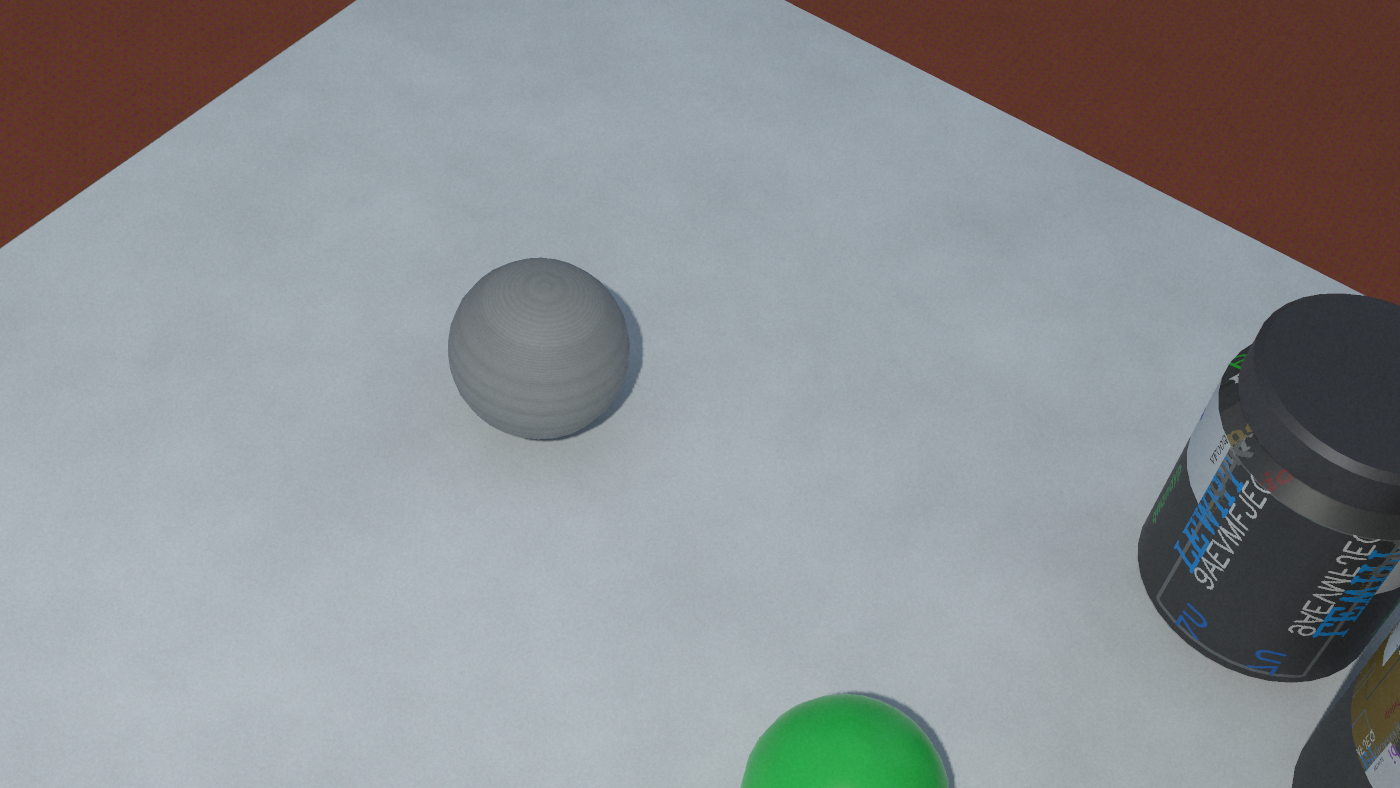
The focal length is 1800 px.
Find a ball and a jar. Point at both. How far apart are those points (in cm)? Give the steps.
Ball: pixel (538, 348), depth: about 49.1 cm
Jar: pixel (1288, 497), depth: about 45.2 cm
Offset in the image plane: about 19.6 cm
Depth offset = 49.1 - 45.2 = 3.9 cm
Straight-line distance = sqrt(offset in the image plane^2 + depth offset^2) = sqrt(19.6^2 + 3.9^2) = 20.0 cm
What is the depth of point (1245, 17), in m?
1.78
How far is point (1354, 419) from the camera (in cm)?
44.6
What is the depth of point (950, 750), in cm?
47.9
